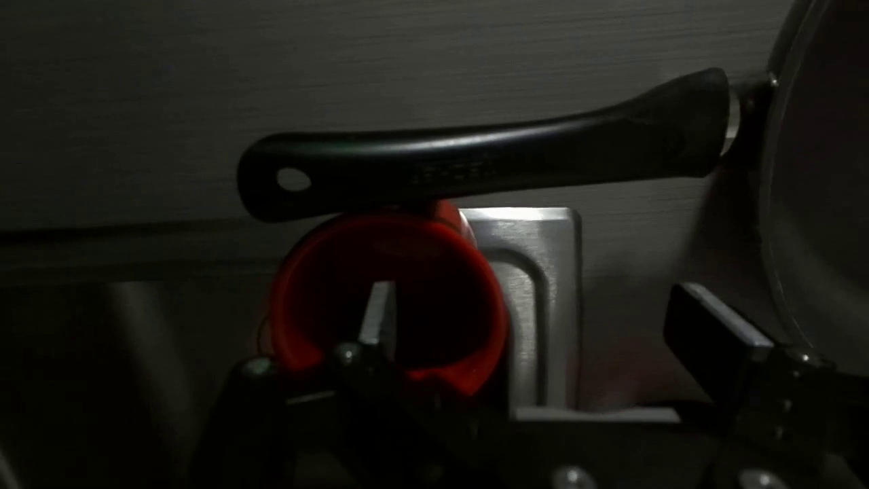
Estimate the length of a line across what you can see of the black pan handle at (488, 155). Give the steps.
Actual size ~ 18.4 cm
Edge pixels: (239, 193), (738, 118)
Apparent size = sqrt((738 - 239)**2 + (193 - 118)**2) = 505 px
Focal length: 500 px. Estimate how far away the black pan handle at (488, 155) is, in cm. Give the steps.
Depth = focal length * actual size / apparent size = 500 * 18.4 / 505 = 18.2 cm
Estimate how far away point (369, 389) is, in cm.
10.3
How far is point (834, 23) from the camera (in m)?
0.214
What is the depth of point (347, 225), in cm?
18.2
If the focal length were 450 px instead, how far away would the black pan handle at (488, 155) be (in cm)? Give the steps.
Depth = focal length * actual size / apparent size = 450 * 18.4 / 505 = 16.4 cm
